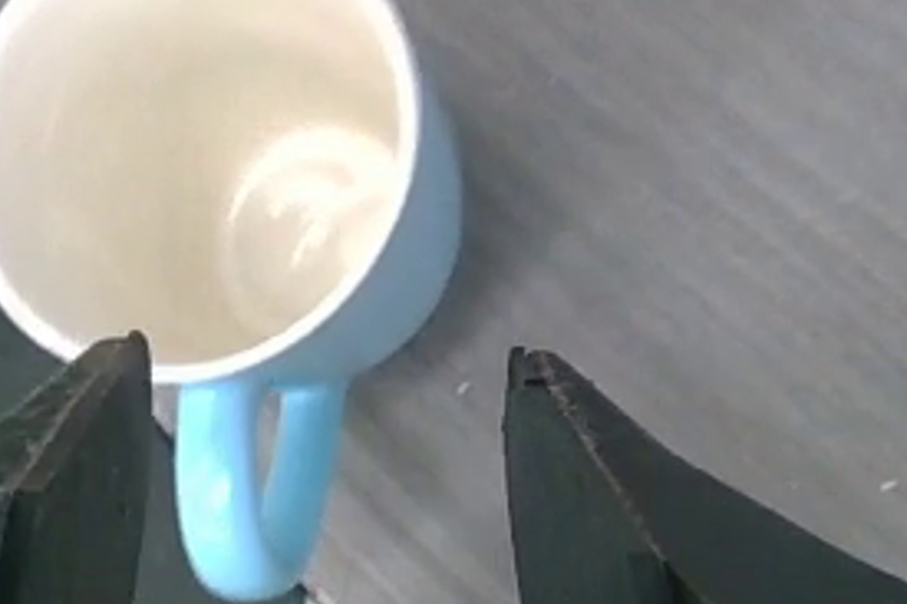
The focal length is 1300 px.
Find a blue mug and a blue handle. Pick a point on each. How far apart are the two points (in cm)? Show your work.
Blue mug: at (202, 156), depth ≈ 29.5 cm
Blue handle: at (249, 536), depth ≈ 21.0 cm
Gap across the image ≈ 6.8 cm
Depth gap = 29.5 − 21.0 = 8.5 cm
Total distance = √(gap across the image² + depth gap²) = √(6.8² + 8.5²) = 10.9 cm
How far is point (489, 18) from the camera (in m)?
0.312
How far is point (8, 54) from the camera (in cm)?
22.7
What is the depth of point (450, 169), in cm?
25.4
